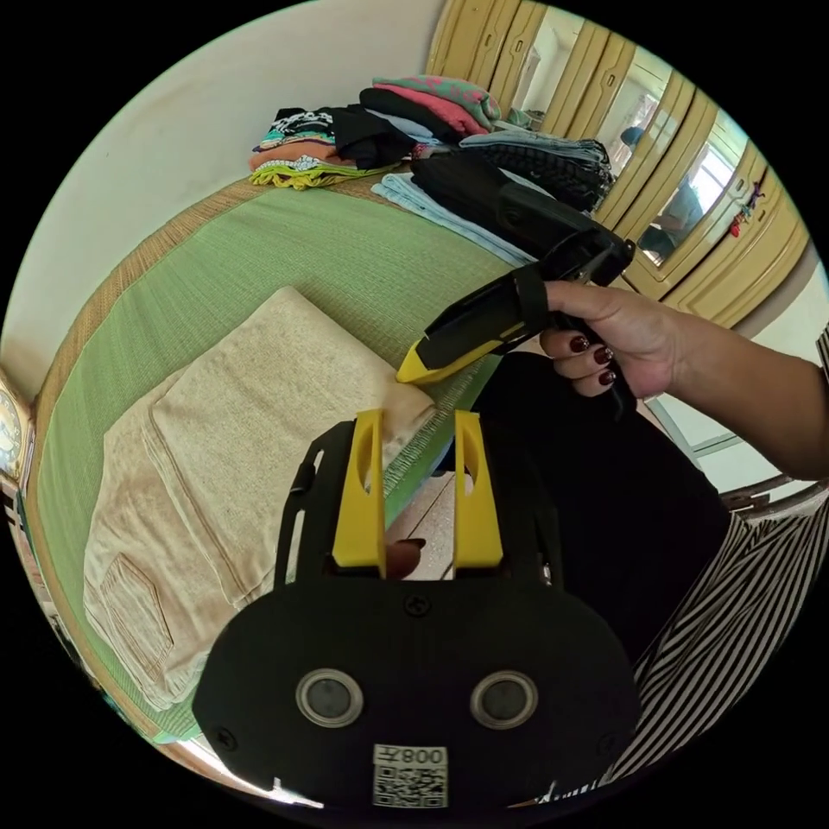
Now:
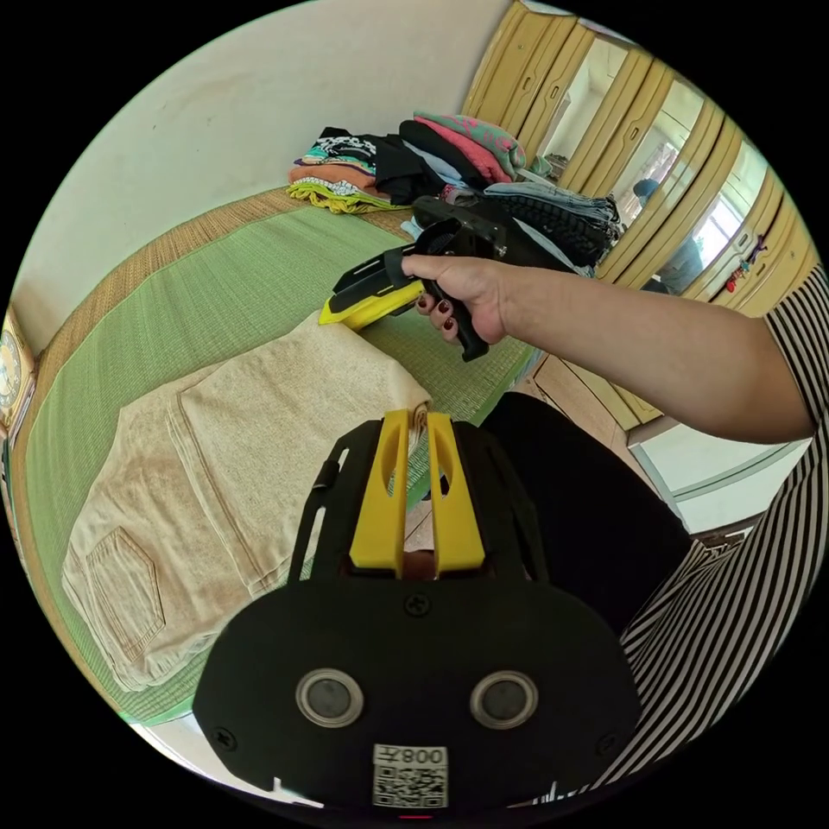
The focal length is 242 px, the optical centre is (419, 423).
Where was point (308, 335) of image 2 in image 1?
[273, 316]
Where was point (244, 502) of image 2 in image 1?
[222, 514]
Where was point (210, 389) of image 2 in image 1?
[177, 396]
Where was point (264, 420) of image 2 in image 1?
[231, 421]
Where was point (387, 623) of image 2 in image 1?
on the gripper
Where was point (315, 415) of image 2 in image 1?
[287, 412]
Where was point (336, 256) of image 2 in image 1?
[302, 230]
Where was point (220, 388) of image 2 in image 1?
[186, 393]
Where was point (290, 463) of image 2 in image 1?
[262, 465]
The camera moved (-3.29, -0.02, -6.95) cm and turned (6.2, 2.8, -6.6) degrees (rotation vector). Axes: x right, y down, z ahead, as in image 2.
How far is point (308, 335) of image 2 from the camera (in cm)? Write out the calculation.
In image 1: (273, 316)
Lens distortion: too large to triangulate
Estimated depth ≈ 41.0 cm
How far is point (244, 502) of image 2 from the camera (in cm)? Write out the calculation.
In image 1: (222, 514)
Lens distortion: too large to triangulate
Estimated depth ≈ 28.8 cm
